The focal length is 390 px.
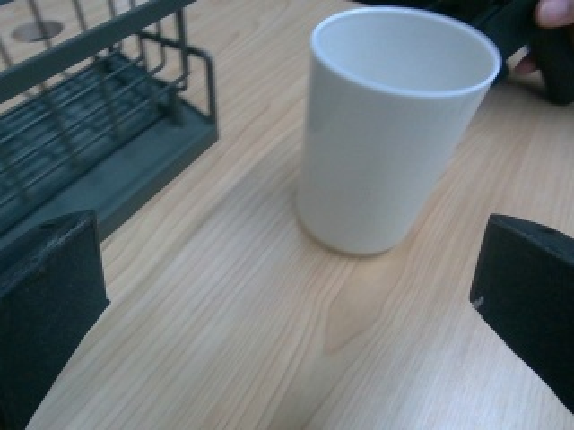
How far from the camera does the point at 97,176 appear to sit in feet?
0.70

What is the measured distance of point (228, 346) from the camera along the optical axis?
0.18 metres

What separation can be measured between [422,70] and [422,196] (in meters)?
0.06

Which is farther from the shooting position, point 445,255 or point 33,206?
point 445,255

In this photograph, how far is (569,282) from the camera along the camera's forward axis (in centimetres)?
7.2

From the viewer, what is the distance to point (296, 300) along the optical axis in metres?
0.20

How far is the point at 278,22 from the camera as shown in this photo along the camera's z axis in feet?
1.31

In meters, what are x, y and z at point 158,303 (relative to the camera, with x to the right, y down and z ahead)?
(-0.064, 0.044, 0.187)

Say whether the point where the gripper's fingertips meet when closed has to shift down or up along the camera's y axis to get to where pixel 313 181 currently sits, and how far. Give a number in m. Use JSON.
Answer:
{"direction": "up", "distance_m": 0.024}

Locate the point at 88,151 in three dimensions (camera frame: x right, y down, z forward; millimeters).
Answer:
(-116, -37, 218)

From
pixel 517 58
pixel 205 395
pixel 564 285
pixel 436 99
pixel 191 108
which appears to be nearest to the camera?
pixel 564 285

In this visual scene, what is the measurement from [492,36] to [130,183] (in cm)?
24.7

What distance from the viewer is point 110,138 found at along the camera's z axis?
0.744ft

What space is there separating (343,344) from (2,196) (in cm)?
18.7

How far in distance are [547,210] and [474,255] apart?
0.07 metres

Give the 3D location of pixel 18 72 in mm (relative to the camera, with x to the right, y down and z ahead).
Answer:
(-98, -52, 133)

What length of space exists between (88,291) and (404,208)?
14.9 centimetres

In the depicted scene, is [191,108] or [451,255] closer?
[451,255]

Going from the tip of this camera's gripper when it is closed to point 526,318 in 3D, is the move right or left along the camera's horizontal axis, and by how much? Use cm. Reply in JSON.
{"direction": "right", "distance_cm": 4.8}

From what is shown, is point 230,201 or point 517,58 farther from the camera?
point 517,58

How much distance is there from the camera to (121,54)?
0.26 meters

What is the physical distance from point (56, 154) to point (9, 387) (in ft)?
0.62

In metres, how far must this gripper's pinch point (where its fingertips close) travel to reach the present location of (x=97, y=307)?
0.05

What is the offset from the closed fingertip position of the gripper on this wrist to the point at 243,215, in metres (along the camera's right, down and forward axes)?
(-0.025, -0.007, 0.114)

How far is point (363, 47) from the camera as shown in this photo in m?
0.19

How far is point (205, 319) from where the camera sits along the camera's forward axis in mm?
184

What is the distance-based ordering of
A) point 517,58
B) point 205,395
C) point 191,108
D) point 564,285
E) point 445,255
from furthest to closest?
point 517,58 → point 191,108 → point 445,255 → point 205,395 → point 564,285
